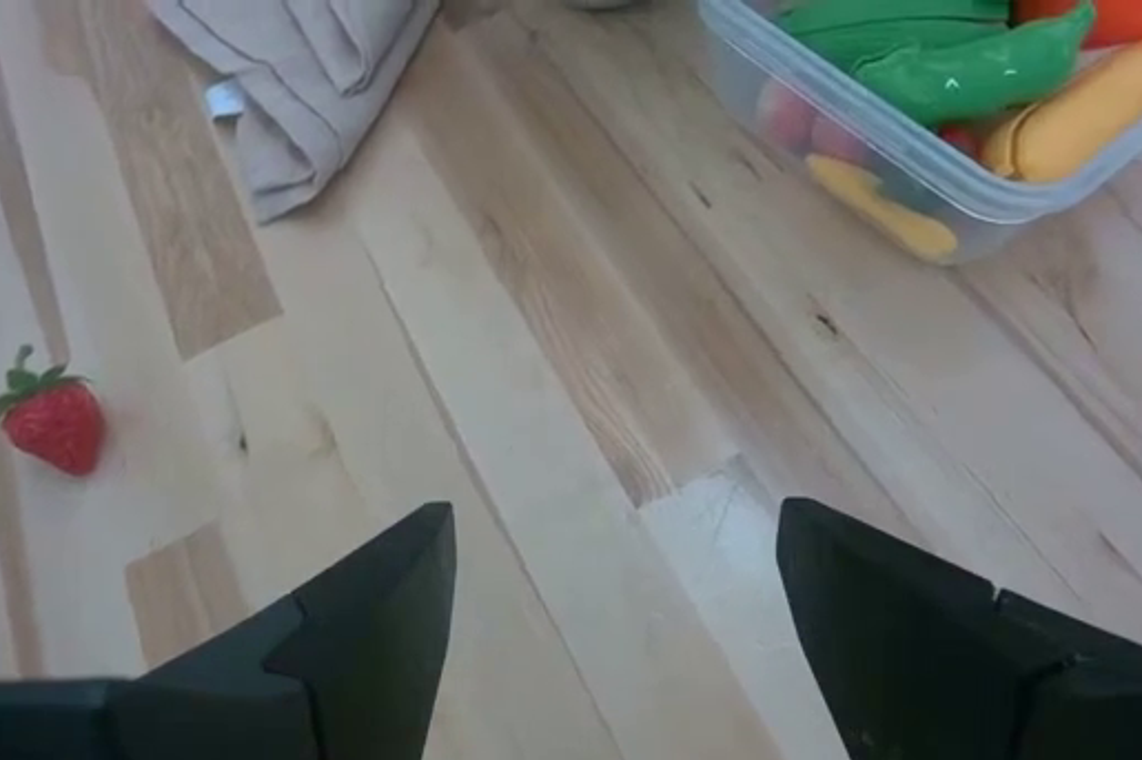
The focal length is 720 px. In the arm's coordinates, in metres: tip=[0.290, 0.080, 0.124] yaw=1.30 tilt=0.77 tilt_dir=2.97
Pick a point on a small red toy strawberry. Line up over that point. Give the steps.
Small red toy strawberry: at (47, 413)
Going straight down, the gripper lands at: (621, 629)
Error right in the picture ≈ -0.212 m
Error up in the picture ≈ 0.075 m
Picture right, in the arm's axes = (cos(yaw), sin(yaw)) = (cos(1.30), sin(1.30)) = (0.267, 0.964)
Picture up, in the arm's axes = (-sin(yaw), cos(yaw)) = (-0.964, 0.267)
Move = error right · picture right + error up · picture up = -0.212 · (0.267, 0.964) + 0.075 · (-0.964, 0.267) = (-0.129, -0.184) m
Target = tip + move = (0.290, 0.080) + (-0.129, -0.184) = (0.161, -0.104) m
Distance to move = √((-0.129)² + (-0.184)²) = 0.225 m
Already lined up (within 0.02 m)? 0.225 ≥ 0.02, so no
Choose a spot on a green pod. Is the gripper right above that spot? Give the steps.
Green pod: at (963, 80)
Going straight down, the gripper lands at: (621, 629)
Error right in the picture ≈ 0.131 m
Error up in the picture ≈ 0.187 m
Picture right, in the arm's axes = (cos(yaw), sin(yaw)) = (cos(1.30), sin(1.30)) = (0.267, 0.964)
Picture up, in the arm's axes = (-sin(yaw), cos(yaw)) = (-0.964, 0.267)
Move = error right · picture right + error up · picture up = 0.131 · (0.267, 0.964) + 0.187 · (-0.964, 0.267) = (-0.145, 0.176) m
Target = tip + move = (0.290, 0.080) + (-0.145, 0.176) = (0.145, 0.256) m
Distance to move = √((-0.145)² + 0.176²) = 0.228 m
Lined up (within 0.02 m)? 0.228 ≥ 0.02, so no
